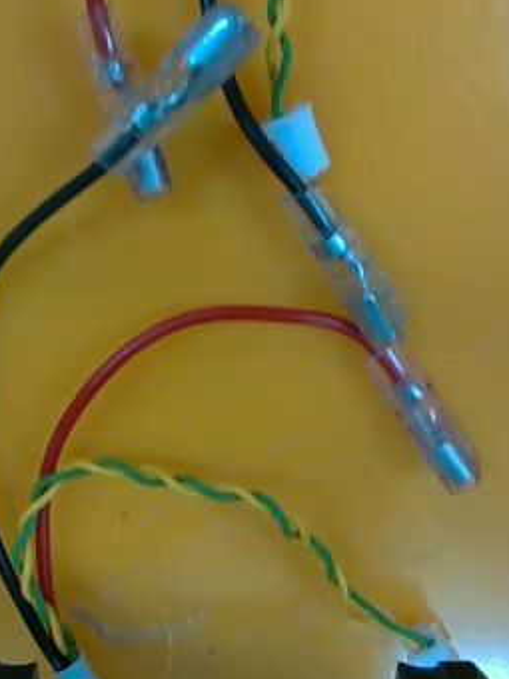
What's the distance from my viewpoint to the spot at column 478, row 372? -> About 10.9 cm.
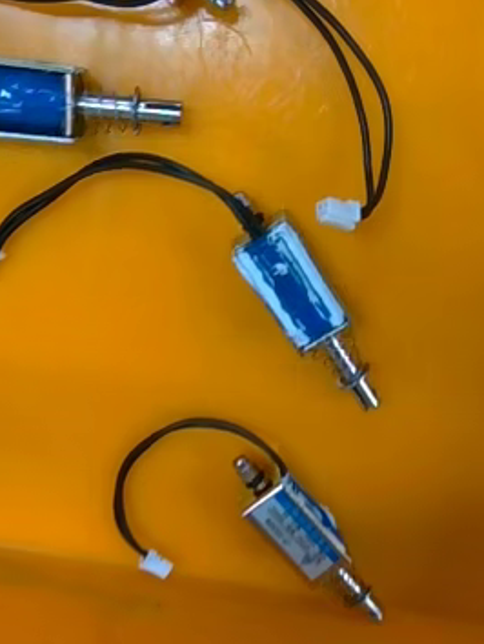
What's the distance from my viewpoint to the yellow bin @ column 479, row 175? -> About 16.7 cm.
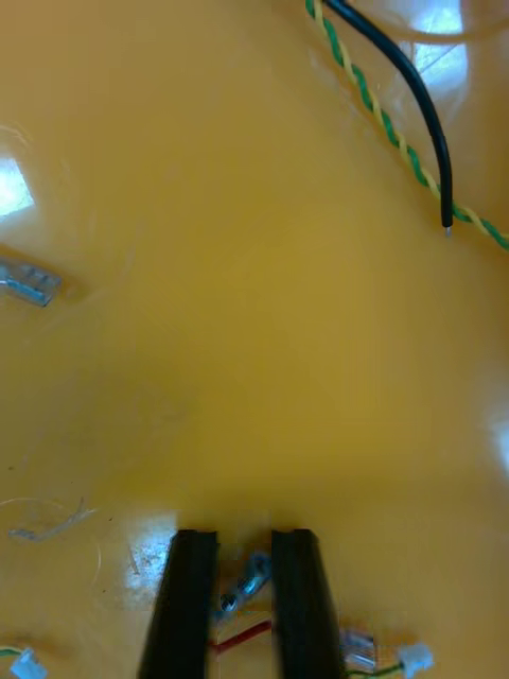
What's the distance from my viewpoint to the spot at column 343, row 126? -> About 7.7 cm.
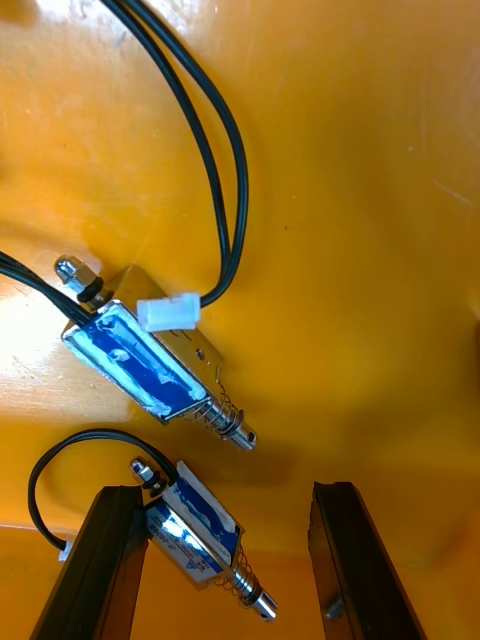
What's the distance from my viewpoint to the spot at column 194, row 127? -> About 6.0 cm.
